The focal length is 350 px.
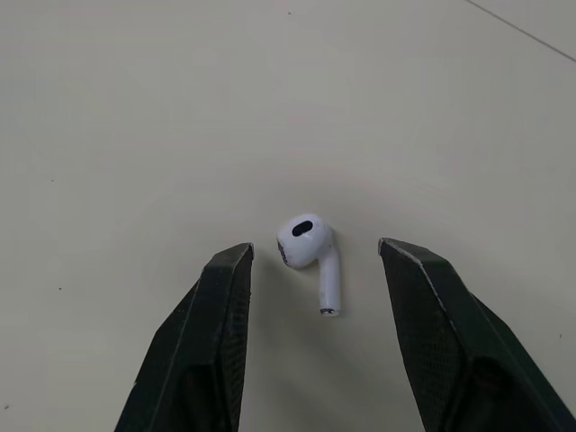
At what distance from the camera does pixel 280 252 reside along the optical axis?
0.104 m

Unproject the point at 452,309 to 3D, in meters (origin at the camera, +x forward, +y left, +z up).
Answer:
(0.064, -0.030, -0.017)

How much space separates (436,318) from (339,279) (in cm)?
3.9

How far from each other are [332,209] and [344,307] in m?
0.030

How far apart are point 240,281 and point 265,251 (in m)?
0.024

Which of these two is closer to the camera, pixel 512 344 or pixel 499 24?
pixel 512 344

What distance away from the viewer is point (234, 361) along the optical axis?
0.232 feet

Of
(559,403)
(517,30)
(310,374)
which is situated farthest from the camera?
(517,30)

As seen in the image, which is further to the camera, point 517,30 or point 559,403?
point 517,30

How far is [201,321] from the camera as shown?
0.065m

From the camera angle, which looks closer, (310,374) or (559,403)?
(559,403)

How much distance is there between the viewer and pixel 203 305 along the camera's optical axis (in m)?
0.068

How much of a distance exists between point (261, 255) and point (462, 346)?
6.0 centimetres

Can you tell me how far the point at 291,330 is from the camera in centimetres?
9.7

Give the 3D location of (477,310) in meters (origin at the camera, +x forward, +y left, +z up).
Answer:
(0.064, -0.034, -0.017)

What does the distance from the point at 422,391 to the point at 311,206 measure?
0.059 meters

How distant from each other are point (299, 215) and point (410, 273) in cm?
4.0

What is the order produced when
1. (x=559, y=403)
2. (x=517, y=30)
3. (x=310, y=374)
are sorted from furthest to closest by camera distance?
(x=517, y=30), (x=310, y=374), (x=559, y=403)

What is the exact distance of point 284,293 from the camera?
102 millimetres

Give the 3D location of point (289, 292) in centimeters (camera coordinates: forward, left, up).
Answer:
(10.2, 0.0, -2.2)

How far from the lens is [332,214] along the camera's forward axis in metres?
0.110

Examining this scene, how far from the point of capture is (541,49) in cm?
15.2

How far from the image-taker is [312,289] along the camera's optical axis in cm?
10.3
